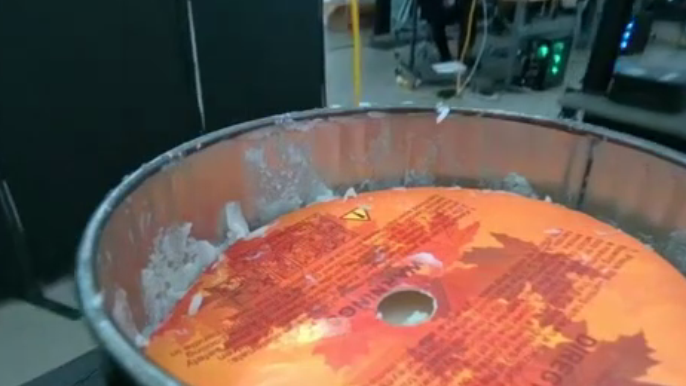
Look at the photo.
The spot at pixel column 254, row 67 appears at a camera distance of 2211 mm.
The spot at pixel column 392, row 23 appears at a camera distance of 5404 mm.
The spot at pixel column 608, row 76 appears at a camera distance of 890 mm.
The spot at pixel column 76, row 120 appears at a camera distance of 1765 mm.
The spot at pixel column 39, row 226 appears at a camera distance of 1787 mm.
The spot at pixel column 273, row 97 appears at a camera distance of 2334 mm.
